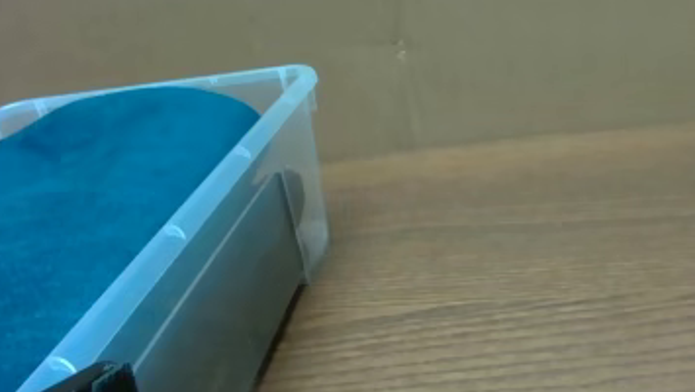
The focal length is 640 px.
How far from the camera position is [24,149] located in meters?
0.473

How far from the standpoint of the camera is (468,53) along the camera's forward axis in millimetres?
597

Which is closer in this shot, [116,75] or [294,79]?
[294,79]

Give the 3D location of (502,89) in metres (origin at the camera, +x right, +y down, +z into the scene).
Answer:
(0.152, -0.105, 0.606)

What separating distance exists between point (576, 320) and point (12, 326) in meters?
0.288

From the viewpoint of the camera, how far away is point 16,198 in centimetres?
38.4

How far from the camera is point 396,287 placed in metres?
0.445

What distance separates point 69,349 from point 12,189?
0.222 metres

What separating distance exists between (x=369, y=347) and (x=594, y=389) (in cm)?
13.6

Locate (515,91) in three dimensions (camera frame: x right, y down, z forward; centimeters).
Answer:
(16.6, -10.3, 60.4)

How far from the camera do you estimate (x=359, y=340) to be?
0.406 metres

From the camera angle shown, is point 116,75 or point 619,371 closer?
point 619,371

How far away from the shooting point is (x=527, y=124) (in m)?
0.616

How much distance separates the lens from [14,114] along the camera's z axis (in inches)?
20.95

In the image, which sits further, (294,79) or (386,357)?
(294,79)

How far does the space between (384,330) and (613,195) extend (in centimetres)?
22.2

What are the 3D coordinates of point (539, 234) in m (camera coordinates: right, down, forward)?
(0.144, 0.029, 0.463)

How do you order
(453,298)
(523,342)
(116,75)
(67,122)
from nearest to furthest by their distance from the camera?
1. (523,342)
2. (453,298)
3. (67,122)
4. (116,75)

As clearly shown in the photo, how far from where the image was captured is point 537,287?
1.339 feet

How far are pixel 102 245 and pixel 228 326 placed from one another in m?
0.081

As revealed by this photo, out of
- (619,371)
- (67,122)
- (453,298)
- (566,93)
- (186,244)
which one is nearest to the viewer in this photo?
(186,244)

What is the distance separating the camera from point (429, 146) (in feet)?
2.125

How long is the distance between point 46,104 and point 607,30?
486 mm
